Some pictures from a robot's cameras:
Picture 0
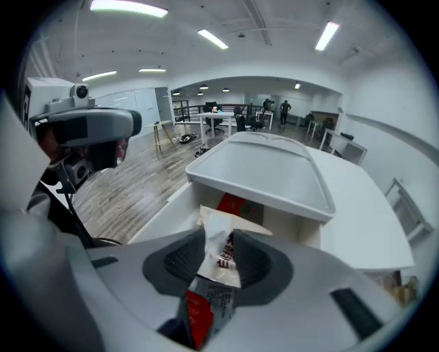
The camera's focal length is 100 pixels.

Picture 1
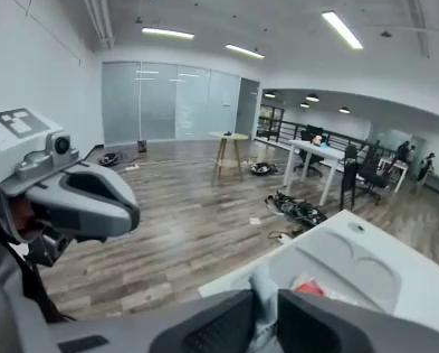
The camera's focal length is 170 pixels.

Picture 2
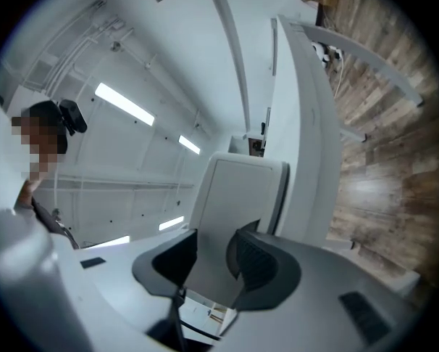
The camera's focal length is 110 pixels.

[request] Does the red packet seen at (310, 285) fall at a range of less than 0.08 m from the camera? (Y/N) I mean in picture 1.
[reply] N.
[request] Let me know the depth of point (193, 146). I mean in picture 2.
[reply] About 3.35 m from the camera.
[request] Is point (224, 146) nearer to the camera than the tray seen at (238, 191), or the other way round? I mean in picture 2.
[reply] The tray seen at (238, 191) is closer to the camera.
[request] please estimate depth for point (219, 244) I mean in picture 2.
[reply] Roughly 0.11 m from the viewpoint.
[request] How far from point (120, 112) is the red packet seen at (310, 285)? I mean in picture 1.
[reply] 5.62 m
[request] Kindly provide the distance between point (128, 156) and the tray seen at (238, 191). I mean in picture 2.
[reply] Close to 2.95 m.
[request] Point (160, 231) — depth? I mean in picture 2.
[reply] The camera is 3.67 m from point (160, 231).
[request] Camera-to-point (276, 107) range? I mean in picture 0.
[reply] Point (276, 107) sits about 4.31 m away.
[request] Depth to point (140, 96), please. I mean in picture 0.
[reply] The camera is 3.24 m from point (140, 96).
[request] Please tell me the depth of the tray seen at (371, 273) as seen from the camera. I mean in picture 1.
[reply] Looks like 0.17 m.
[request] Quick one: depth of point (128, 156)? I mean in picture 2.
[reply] Roughly 2.08 m.
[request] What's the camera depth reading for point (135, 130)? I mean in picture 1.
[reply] Close to 4.87 m.
